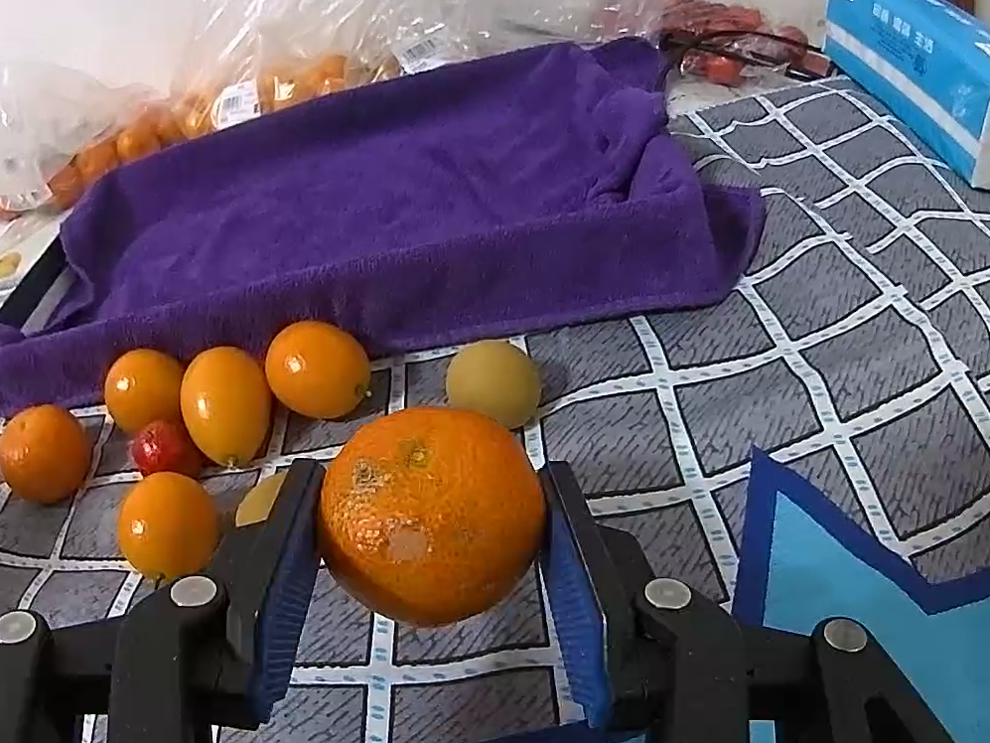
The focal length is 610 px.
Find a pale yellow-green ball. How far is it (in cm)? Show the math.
Position in the image: (492, 382)
Opposite edges: (449, 361), (542, 398)
Size in the image = √((542 - 449)² + (398 - 361)²) = 100 px
True size ≈ 2.9 cm
Depth = focal length · true size / size in the image = 610 · 2.9 / 100 = 17.7 cm
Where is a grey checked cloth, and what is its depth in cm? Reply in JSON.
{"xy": [917, 341], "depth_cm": 14.0}
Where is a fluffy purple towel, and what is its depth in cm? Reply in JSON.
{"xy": [378, 200], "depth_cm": 30.2}
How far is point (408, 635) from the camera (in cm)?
13.2
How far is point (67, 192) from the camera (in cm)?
46.3
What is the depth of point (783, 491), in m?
0.133
